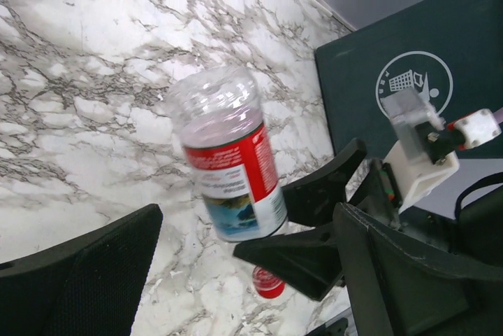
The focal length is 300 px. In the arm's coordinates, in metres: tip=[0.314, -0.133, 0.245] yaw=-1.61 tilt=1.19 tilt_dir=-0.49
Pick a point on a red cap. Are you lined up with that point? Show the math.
Red cap: at (270, 286)
Going straight down, the gripper lands at: (81, 207)
Gap right in the picture ≈ 0.126 m
Gap up in the picture ≈ -0.076 m
Picture right, in the arm's axes = (cos(yaw), sin(yaw)) = (cos(-1.61), sin(-1.61)) = (-0.039, -0.999)
Picture up, in the arm's axes = (-sin(yaw), cos(yaw)) = (0.999, -0.039)
Move = gap right · picture right + gap up · picture up = 0.126 · (-0.039, -0.999) + (-0.076) · (0.999, -0.039) = (-0.081, -0.123) m
Target = tip + move = (0.314, -0.133) + (-0.081, -0.123) = (0.233, -0.256) m
Distance to move = √((-0.081)² + (-0.123)²) = 0.147 m
Lined up (within 0.02 m)? 0.147 ≥ 0.02, so no
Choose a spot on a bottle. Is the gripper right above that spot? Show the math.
Bottle: at (214, 99)
Going straight down, the gripper lands at: (81, 207)
Gap right in the picture ≈ 0.010 m
Gap up in the picture ≈ 0.068 m
Picture right, in the arm's axes = (cos(yaw), sin(yaw)) = (cos(-1.61), sin(-1.61)) = (-0.039, -0.999)
Picture up, in the arm's axes = (-sin(yaw), cos(yaw)) = (0.999, -0.039)
Move = gap right · picture right + gap up · picture up = 0.010 · (-0.039, -0.999) + 0.068 · (0.999, -0.039) = (0.068, -0.013) m
Target = tip + move = (0.314, -0.133) + (0.068, -0.013) = (0.382, -0.146) m
Distance to move = √(0.068² + (-0.013)²) = 0.069 m
Lined up (within 0.02 m)? 0.069 ≥ 0.02, so no
